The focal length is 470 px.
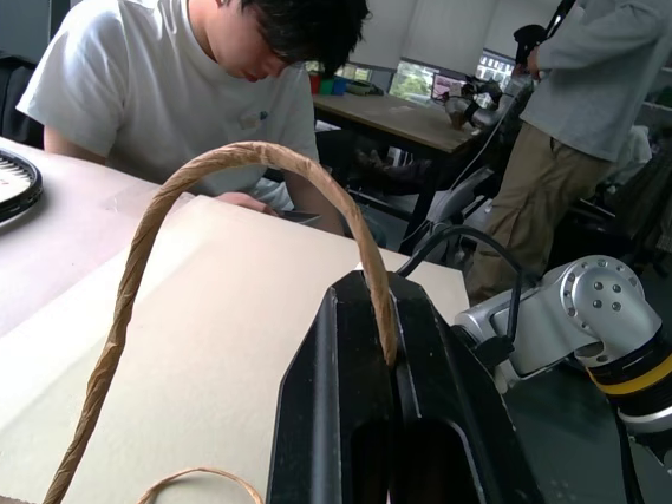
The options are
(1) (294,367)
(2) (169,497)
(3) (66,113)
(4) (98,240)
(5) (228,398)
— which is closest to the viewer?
(1) (294,367)

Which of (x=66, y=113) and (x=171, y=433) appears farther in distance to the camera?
(x=66, y=113)

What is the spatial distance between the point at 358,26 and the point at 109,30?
14.24 inches

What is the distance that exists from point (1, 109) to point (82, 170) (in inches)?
8.76

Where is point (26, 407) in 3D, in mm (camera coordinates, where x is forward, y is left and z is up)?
(268, 182, -92)

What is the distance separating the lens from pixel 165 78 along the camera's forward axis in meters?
0.719

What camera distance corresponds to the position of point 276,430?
2.38 inches

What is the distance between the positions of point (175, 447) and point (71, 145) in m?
0.559

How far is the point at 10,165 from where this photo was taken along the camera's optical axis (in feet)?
1.719

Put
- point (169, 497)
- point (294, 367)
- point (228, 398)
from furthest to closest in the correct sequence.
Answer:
point (228, 398) > point (169, 497) > point (294, 367)

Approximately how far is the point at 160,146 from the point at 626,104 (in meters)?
1.103

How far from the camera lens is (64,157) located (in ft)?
2.039

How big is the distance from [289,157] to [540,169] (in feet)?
4.249

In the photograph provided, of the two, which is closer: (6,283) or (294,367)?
(294,367)

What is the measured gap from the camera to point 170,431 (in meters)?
0.280

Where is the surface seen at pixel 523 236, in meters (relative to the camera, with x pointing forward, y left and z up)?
(1.284, -0.514, 0.041)

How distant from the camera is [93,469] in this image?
0.245 meters

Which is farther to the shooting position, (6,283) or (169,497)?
(6,283)

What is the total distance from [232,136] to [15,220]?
0.437 metres

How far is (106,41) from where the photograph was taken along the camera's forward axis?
667 millimetres

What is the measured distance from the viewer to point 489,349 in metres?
0.297

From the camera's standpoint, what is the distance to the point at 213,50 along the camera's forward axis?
70.3 centimetres

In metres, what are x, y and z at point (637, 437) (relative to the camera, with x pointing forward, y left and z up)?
(0.319, -0.209, -0.129)
